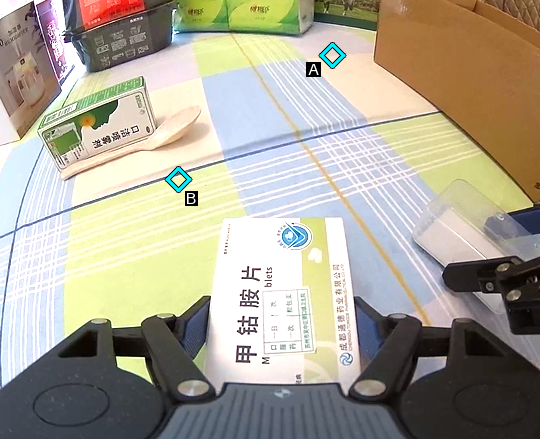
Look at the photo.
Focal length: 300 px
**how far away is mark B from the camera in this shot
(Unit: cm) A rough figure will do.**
Roughly 24 cm

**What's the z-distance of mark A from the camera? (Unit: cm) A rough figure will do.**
Roughly 39 cm

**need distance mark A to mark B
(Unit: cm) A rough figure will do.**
Roughly 31 cm

